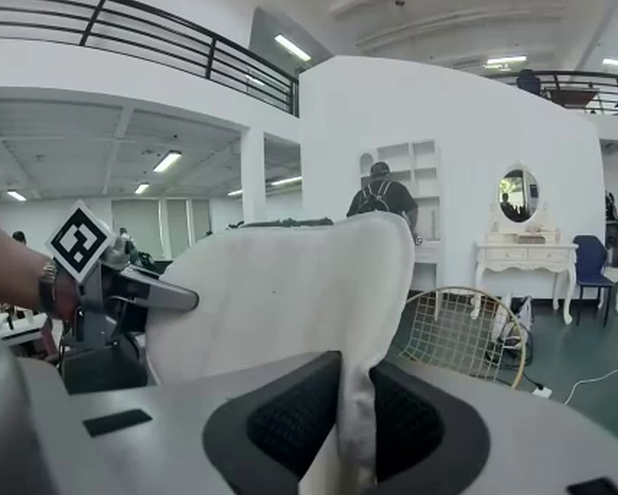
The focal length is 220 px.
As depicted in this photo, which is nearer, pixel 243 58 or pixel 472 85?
pixel 472 85

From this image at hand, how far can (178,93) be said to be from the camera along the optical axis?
198.1 cm

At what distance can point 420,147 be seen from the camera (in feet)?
6.668

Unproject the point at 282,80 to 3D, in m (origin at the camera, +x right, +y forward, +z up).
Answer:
(-0.584, 3.407, 2.945)

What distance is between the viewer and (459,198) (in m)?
1.926

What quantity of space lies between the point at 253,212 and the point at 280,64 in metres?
3.989

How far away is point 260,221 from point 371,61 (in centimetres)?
260.8

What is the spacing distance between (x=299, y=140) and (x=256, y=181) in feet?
3.634

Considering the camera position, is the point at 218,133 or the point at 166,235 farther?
the point at 166,235

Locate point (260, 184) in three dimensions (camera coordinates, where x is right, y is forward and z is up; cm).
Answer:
(-64.0, 283.1, 81.8)

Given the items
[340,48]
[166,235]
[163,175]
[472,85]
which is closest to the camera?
[472,85]

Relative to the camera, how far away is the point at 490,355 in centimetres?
109.2

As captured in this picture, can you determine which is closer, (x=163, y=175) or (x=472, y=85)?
(x=472, y=85)

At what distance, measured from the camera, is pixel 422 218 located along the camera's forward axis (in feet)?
7.123

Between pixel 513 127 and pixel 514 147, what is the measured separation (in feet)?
0.734

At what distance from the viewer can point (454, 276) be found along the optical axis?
2060 mm

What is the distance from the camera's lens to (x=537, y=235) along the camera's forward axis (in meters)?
1.267

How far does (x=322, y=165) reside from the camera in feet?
9.904

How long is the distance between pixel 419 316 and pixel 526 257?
114.7 cm

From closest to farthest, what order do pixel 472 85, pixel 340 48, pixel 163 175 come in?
pixel 472 85 → pixel 340 48 → pixel 163 175

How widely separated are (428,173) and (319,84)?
223.3cm

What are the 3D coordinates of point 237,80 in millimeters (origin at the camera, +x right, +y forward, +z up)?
(-1059, 2595, 2249)

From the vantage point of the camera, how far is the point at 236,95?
97.28 inches
